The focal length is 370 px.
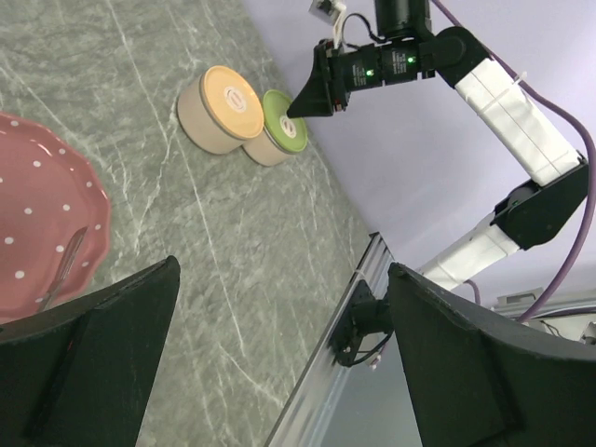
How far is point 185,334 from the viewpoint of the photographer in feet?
1.449

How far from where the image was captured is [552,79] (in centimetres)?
65.7

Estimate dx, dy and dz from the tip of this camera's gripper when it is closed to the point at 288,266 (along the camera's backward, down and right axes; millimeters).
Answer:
(-484, 53, -9)

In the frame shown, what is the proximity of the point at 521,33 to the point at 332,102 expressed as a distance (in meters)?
0.390

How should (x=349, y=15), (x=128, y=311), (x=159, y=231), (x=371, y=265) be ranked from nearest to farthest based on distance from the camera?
1. (x=128, y=311)
2. (x=159, y=231)
3. (x=349, y=15)
4. (x=371, y=265)

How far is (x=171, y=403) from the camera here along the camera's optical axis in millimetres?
404

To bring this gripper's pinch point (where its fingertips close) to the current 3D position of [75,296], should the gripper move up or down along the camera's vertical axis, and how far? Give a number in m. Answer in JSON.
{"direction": "down", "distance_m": 0.051}

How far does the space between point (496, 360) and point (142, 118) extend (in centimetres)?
51.3

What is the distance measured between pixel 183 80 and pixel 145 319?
53.7cm

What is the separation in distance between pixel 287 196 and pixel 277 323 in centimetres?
24.3

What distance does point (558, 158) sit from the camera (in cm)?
46.0

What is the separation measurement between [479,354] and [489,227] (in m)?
0.520

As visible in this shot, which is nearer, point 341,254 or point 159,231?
point 159,231

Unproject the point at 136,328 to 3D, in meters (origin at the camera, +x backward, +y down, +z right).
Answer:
(-0.111, 0.031, -0.049)

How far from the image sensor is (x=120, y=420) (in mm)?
103

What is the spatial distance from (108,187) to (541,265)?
89.8 cm

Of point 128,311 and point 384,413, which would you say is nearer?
point 128,311

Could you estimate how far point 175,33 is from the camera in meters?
0.585

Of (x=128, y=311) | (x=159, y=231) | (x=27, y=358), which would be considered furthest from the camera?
(x=159, y=231)

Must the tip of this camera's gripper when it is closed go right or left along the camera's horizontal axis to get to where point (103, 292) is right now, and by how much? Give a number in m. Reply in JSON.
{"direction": "left", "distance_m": 0.050}

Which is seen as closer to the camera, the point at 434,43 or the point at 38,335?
the point at 38,335

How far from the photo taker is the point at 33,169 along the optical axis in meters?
0.355

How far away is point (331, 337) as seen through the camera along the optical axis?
658 mm

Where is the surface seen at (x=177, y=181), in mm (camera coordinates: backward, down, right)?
(-502, -62, -164)

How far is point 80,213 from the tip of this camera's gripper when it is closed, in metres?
0.318

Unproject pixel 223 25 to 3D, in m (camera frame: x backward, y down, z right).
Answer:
(-0.699, -0.387, -0.141)

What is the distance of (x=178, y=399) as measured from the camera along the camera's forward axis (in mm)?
411
